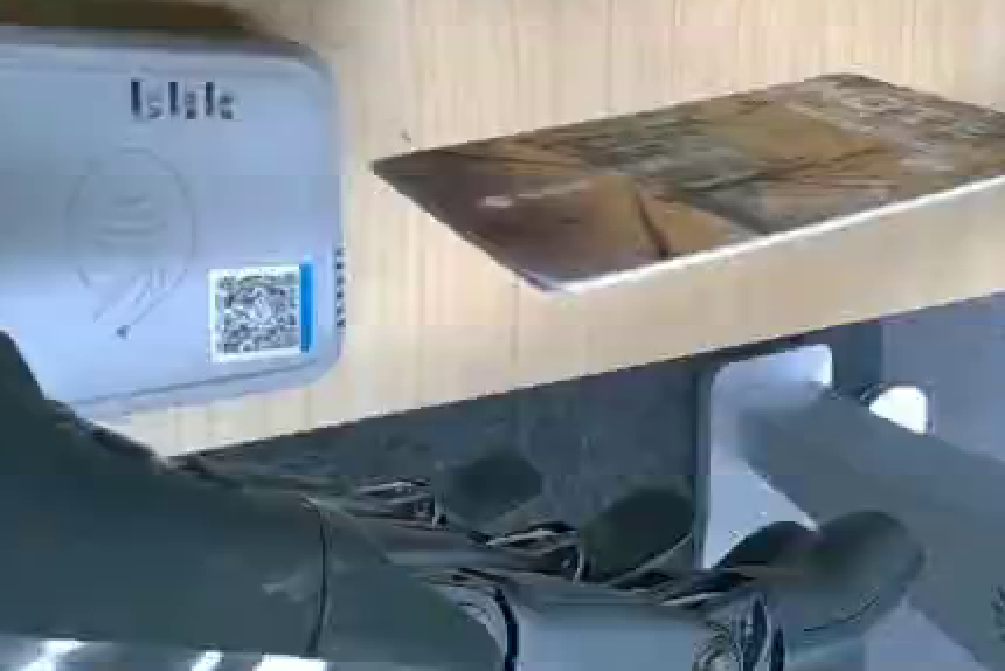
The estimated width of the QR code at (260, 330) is 2.2 cm.
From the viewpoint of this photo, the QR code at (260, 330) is 24.3 cm away.
